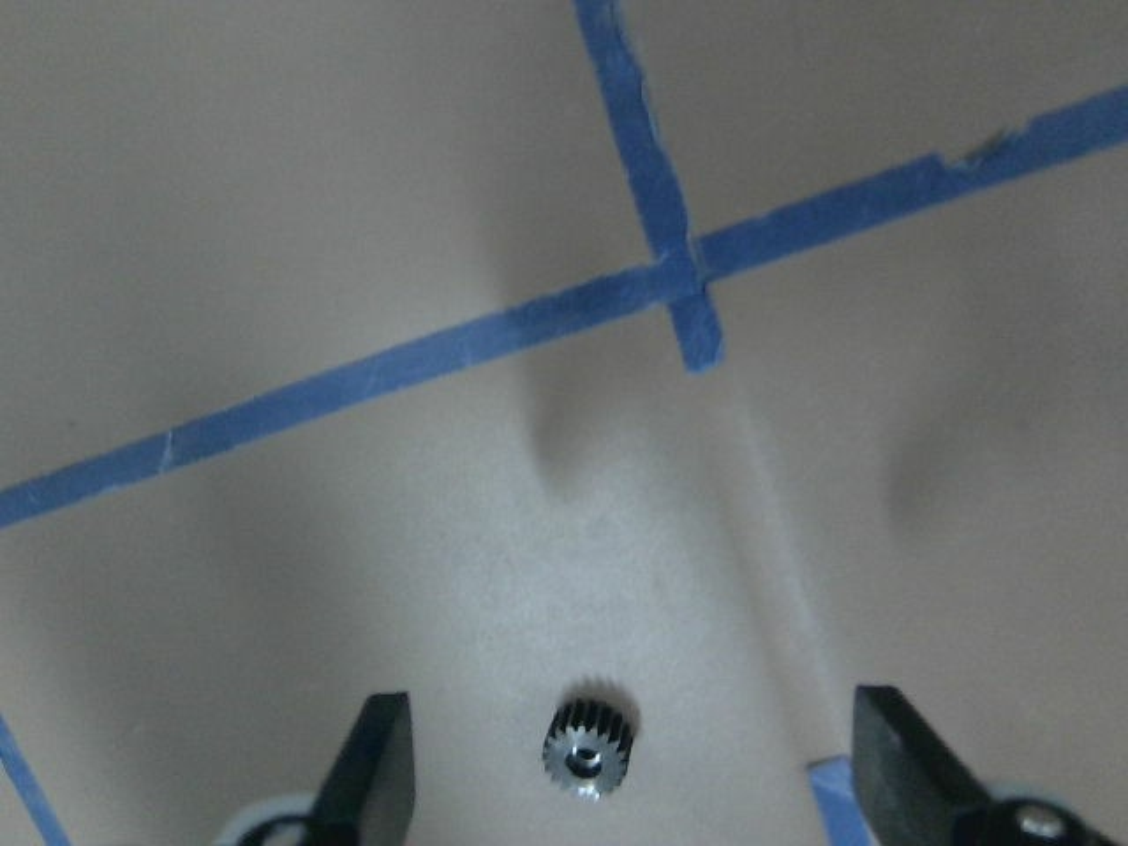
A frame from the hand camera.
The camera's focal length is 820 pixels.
Prompt: From this photo, how wide is the gear? I need it in inches.
Response: I'd estimate 0.8 inches.

Prompt: Distance of the gear from the lens? I need it in inches.
Response: The camera is 8.1 inches from the gear.

